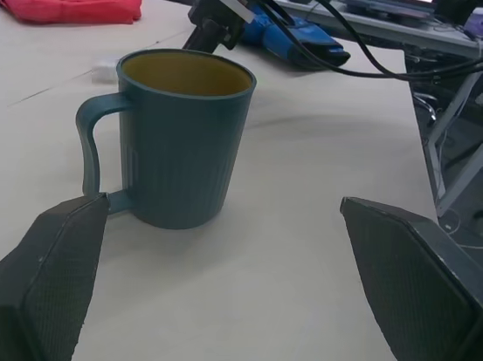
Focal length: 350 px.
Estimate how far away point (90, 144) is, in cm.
18.0
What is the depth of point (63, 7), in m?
0.564
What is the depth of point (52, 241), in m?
0.067
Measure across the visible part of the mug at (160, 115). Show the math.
True span ≈ 11.3 cm
Endpoints: (134, 215), (179, 49)
Span in pixels = √((179 − 134)² + (215 − 49)²) = 172 px
